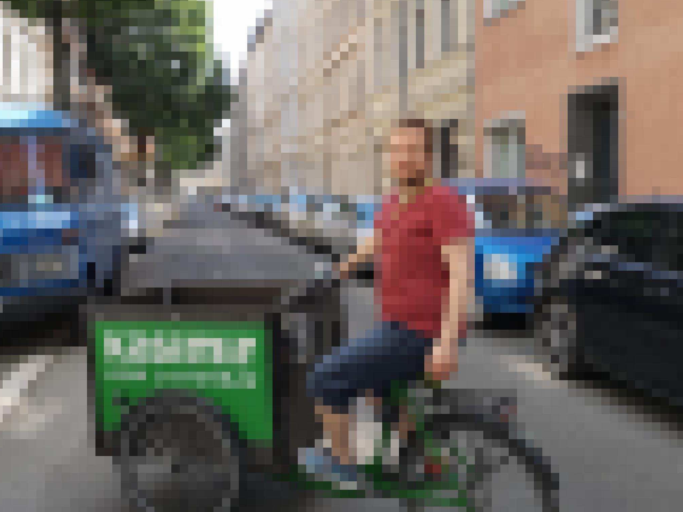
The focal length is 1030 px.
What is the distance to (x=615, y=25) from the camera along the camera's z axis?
18899mm

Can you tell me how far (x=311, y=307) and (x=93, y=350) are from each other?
39.7 inches

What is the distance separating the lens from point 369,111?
40.8 meters

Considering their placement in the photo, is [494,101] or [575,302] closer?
[575,302]

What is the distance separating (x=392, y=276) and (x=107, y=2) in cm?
2268

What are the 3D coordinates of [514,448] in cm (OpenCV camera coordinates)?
(66, 74, 392)

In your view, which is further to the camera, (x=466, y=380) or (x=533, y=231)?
(x=533, y=231)

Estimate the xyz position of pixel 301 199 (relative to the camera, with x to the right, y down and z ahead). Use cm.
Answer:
(-109, -151, 2752)

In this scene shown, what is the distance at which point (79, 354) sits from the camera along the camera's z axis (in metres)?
7.23

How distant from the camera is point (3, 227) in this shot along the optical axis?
9.82m

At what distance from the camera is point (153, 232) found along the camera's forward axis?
3335cm

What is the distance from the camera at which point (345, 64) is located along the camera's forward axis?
46.2 m

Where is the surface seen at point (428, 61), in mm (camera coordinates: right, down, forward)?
(2579, -5784, 30552)

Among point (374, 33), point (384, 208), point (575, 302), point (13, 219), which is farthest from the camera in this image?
point (374, 33)

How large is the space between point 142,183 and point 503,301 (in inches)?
2219

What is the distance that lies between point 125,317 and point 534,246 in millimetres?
7405

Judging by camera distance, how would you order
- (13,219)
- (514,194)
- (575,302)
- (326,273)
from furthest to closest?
(514,194)
(13,219)
(575,302)
(326,273)

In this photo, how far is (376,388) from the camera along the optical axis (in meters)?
4.24

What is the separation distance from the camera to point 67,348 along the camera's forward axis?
33.8ft

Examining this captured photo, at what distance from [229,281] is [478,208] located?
7078 mm

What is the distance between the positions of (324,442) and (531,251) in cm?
708

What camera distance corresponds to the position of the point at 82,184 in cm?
1131

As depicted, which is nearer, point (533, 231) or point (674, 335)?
point (674, 335)
